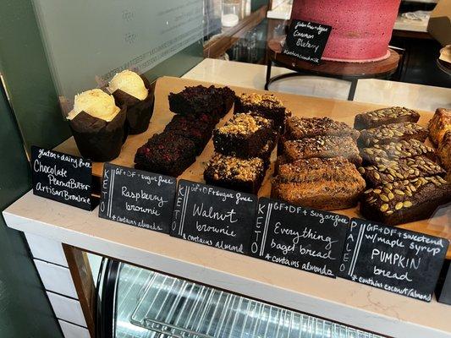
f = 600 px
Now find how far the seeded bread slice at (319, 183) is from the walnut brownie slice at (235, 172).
Roughly 4.0 inches
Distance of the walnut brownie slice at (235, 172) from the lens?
Roughly 28.6 inches
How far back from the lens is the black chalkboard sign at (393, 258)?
Roughly 25.3 inches
